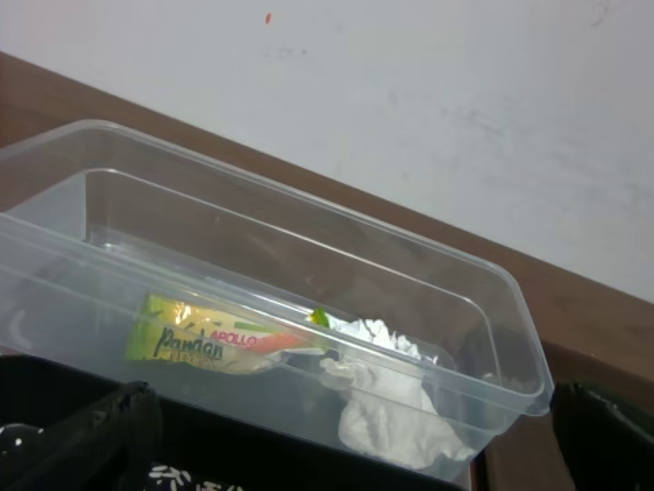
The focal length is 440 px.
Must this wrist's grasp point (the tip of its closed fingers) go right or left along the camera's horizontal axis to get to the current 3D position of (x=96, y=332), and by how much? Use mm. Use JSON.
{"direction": "left", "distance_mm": 126}

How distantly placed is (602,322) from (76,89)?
75.0 cm

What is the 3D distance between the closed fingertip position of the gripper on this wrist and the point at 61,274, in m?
0.178

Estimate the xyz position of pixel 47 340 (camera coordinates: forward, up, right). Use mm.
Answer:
(250, -52, -153)

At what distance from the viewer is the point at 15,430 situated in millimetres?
231

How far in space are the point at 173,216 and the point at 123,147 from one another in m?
0.059

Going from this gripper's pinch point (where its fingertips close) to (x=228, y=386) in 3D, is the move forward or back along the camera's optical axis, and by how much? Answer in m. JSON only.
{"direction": "forward", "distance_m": 0.178}

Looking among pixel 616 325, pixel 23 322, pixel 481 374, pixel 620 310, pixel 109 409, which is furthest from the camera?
pixel 620 310

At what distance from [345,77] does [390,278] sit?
33.0 cm

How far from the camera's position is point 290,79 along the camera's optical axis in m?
0.577

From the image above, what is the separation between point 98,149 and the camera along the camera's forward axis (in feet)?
1.029

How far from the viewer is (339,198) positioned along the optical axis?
0.585m

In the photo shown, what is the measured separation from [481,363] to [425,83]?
378 millimetres

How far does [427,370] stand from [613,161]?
1.629 feet

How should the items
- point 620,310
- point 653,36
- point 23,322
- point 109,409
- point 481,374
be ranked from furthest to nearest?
1. point 620,310
2. point 653,36
3. point 481,374
4. point 23,322
5. point 109,409

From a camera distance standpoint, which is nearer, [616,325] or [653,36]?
[653,36]

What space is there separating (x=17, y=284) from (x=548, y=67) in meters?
0.557

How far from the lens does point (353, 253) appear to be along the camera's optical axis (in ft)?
1.087

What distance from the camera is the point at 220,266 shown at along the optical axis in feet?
1.199

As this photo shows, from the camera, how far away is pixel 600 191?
0.565m

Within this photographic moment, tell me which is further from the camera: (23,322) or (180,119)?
(180,119)

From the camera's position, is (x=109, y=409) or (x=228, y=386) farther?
(x=228, y=386)

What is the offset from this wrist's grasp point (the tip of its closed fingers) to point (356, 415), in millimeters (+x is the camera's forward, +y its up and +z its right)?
(167, -67, 13)

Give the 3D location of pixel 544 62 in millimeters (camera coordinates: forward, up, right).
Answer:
(509, 218, 259)

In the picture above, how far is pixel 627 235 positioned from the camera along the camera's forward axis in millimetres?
586

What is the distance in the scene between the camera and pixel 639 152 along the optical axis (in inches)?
20.97

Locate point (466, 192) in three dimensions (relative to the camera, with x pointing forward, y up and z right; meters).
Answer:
(0.601, 0.073, 0.193)
